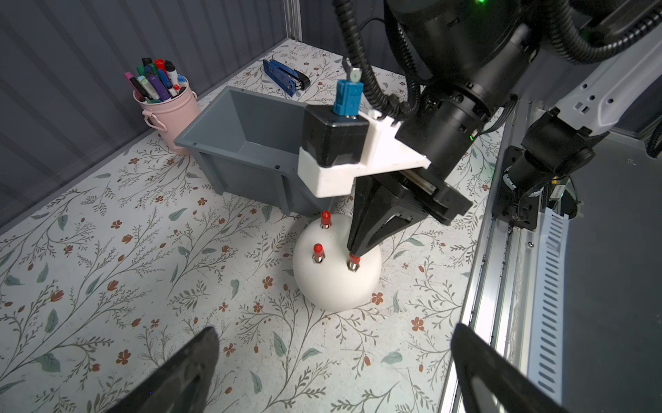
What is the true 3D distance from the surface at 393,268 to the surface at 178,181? About 43.9 cm apart.
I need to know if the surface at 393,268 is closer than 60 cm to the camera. yes
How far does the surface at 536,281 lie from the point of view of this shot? I'd estimate 36.8 cm.
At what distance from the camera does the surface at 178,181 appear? The depth is 46.3 cm.
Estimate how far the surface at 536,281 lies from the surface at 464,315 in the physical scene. Straight line: 13.8 cm.
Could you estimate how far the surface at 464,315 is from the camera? 34.1 cm or so.
